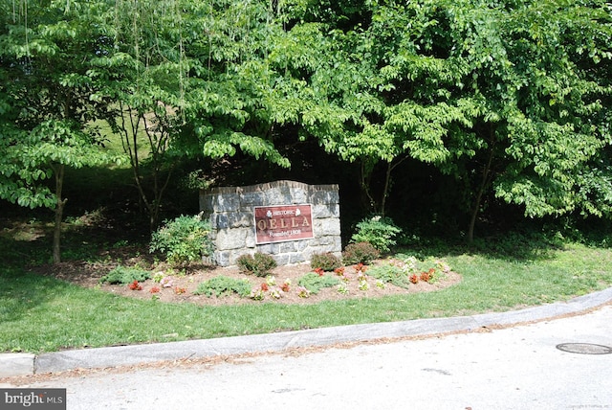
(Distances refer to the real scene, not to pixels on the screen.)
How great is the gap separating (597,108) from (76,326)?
41.7 ft

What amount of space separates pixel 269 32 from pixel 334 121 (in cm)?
234

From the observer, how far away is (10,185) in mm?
7832

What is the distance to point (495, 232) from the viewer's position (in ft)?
49.0

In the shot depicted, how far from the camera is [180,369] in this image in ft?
17.1

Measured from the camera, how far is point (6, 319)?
626cm

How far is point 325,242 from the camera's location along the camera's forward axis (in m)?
10.7

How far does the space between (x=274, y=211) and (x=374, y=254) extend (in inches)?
87.6

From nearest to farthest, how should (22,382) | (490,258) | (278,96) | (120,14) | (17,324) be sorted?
(22,382)
(17,324)
(120,14)
(278,96)
(490,258)

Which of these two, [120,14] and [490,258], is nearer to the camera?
[120,14]

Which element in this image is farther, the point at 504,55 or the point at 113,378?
the point at 504,55

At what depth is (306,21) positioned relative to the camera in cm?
1178

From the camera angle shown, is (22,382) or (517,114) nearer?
(22,382)

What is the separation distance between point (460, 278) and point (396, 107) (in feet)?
11.7

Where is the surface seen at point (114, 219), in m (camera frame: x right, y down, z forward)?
(-4.85, 0.38, 13.12)

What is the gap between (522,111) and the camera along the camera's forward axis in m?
11.5

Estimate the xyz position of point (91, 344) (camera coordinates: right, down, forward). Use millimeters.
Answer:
(-2266, 1468, 5469)

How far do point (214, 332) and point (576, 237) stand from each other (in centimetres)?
1264

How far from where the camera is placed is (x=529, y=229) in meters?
15.0

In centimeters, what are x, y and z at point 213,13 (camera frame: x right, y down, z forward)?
(-171, -354, 961)

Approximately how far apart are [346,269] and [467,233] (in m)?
5.62

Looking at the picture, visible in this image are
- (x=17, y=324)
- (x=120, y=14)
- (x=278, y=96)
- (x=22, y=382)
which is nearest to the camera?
(x=22, y=382)

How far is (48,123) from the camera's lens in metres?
8.11
